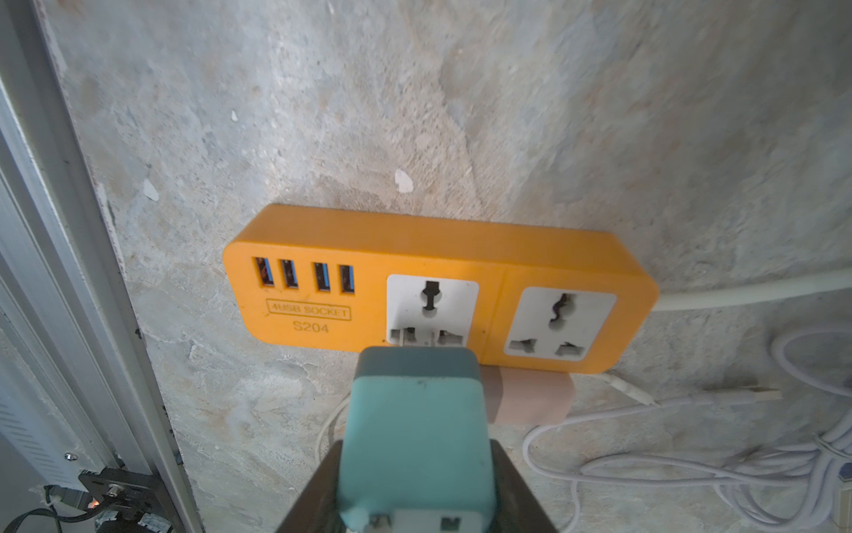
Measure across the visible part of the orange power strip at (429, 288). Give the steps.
Real span ≈ 15.7 cm
Endpoints: (226, 271), (651, 307)
Apparent span = √((651 - 226)² + (307 - 271)²) = 427 px
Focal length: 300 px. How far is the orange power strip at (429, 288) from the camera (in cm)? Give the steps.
Distance from the camera = focal length · real span / apparent span = 300 · 15.7 / 427 = 11.0 cm
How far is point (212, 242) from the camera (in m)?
0.14
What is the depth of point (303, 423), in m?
0.22
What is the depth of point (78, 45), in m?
0.10
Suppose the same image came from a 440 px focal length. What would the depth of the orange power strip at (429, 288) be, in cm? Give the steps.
Distance from the camera = focal length · real span / apparent span = 440 · 15.7 / 427 = 16.2 cm
